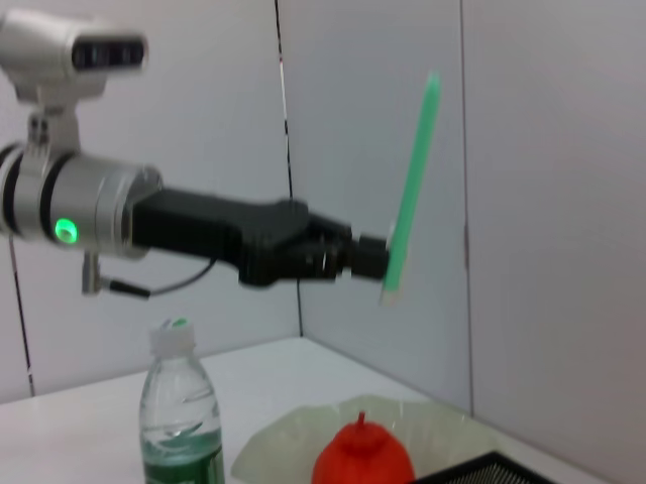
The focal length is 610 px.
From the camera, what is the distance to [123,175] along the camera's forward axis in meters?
0.37

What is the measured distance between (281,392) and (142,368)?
24.7 cm

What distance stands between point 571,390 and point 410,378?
0.814 feet

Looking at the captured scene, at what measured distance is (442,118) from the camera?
650mm

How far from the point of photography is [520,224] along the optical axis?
1.889ft

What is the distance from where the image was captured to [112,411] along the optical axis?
0.76 m

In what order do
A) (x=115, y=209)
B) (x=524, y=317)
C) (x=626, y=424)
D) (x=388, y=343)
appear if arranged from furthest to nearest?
(x=388, y=343), (x=524, y=317), (x=626, y=424), (x=115, y=209)

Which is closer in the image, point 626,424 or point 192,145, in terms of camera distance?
point 626,424

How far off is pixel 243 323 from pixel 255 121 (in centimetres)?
31.7

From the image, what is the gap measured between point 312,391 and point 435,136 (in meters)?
0.35

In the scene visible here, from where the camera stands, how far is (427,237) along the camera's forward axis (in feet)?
2.29

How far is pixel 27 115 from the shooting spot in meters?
0.80

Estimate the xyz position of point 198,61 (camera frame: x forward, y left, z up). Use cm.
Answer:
(89.3, 19.1, 26.5)

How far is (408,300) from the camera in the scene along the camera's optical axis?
747mm

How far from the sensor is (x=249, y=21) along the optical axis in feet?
3.03

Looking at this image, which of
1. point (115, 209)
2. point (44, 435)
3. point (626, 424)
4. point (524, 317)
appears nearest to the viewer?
point (115, 209)

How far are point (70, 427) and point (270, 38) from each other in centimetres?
61.1

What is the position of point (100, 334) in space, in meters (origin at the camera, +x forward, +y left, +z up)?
(0.869, 0.324, -0.128)

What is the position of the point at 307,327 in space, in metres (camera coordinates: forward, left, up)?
(1.003, 0.038, -0.138)

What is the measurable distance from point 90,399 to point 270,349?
0.885ft

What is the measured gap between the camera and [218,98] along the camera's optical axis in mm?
912

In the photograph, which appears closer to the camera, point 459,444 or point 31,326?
point 459,444

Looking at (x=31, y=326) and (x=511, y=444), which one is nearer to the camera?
(x=511, y=444)
